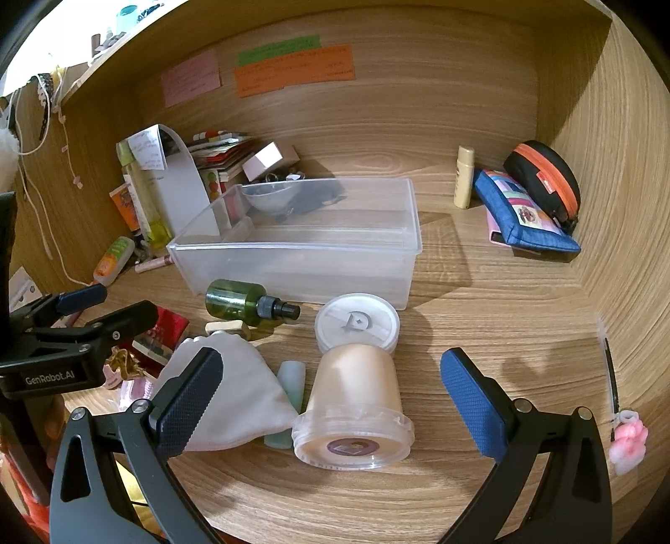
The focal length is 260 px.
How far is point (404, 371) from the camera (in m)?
0.194
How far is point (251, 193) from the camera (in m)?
0.358
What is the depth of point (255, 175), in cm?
38.3
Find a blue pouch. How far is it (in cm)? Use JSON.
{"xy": [526, 227], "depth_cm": 23.5}
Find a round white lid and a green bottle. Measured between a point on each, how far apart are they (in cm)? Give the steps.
Round white lid: at (356, 318), depth ≈ 19.8 cm
Green bottle: at (229, 299), depth ≈ 23.2 cm
Difference across the image ≈ 11.6 cm
Depth difference = 23.2 − 19.8 = 3.4 cm
Distance = √(difference across the image² + depth difference²) = √(11.6² + 3.4²) = 12.1 cm
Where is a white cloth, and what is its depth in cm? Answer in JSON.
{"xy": [250, 405], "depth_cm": 14.5}
